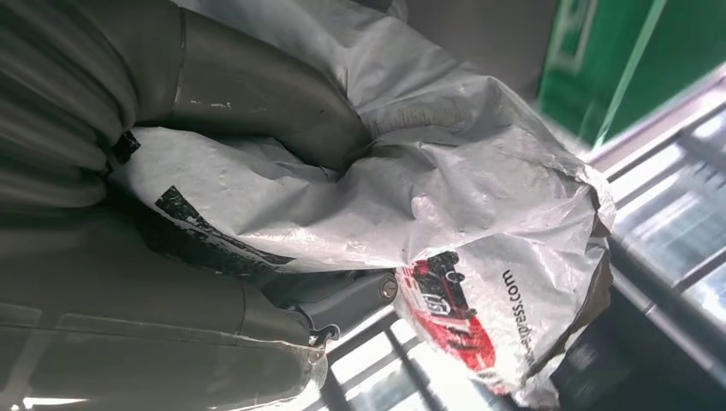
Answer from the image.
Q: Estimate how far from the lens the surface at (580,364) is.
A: About 28.7 centimeters.
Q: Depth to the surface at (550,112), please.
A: About 54.2 centimeters.
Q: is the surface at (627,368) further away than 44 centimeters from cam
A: No.
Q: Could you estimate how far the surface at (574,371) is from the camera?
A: About 28.6 centimeters.
